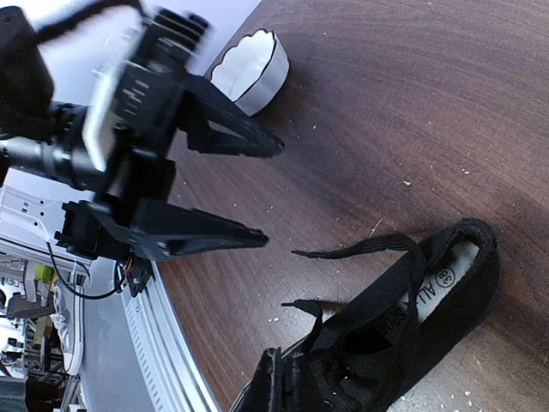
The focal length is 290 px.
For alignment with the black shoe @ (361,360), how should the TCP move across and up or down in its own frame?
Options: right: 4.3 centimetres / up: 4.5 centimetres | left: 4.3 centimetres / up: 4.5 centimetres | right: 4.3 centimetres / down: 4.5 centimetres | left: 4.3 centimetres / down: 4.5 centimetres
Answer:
right: 4.3 centimetres / down: 4.5 centimetres
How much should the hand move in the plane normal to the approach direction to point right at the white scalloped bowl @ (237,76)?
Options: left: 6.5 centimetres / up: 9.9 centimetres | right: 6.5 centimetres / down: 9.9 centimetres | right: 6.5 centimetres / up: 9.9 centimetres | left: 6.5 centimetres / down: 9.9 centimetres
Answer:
left: 6.5 centimetres / up: 9.9 centimetres
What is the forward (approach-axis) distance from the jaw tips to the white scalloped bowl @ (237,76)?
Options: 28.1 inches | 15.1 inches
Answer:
15.1 inches
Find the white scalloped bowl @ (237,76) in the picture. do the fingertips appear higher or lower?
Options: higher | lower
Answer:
lower
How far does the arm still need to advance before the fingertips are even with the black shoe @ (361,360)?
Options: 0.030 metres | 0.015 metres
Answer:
0.030 metres
